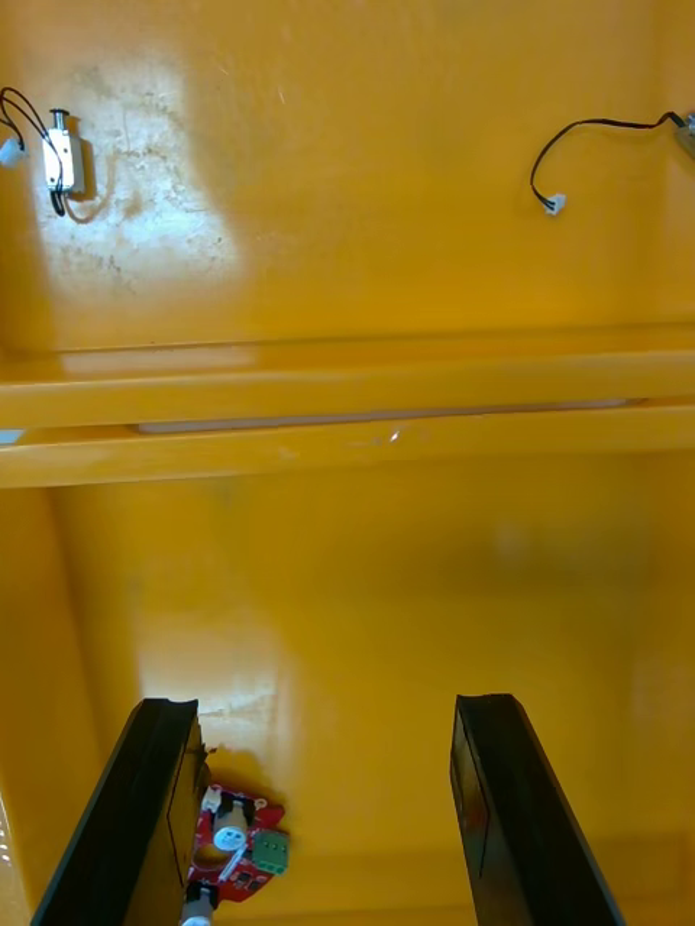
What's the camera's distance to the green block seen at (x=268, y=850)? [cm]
around 27.9 centimetres
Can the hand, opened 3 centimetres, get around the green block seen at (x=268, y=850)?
yes
